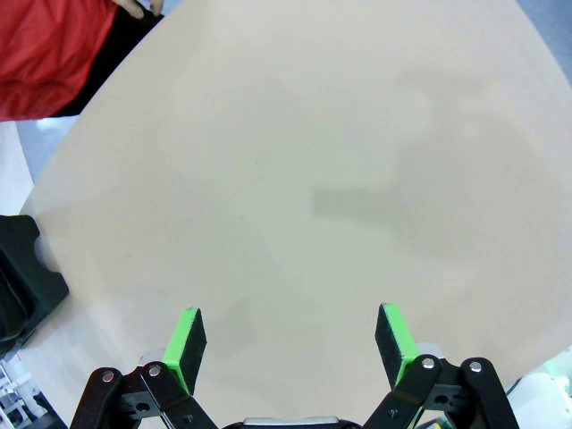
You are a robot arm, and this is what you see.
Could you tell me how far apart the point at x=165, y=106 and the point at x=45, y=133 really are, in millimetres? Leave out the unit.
1985
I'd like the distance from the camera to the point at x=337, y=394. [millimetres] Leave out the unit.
350
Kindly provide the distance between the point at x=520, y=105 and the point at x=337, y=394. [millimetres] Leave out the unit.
377
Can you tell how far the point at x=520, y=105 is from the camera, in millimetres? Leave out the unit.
237
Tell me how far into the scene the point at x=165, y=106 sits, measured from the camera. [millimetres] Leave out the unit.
340
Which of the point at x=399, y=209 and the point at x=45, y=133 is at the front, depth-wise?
point at x=399, y=209
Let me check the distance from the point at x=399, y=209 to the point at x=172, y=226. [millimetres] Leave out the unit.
253
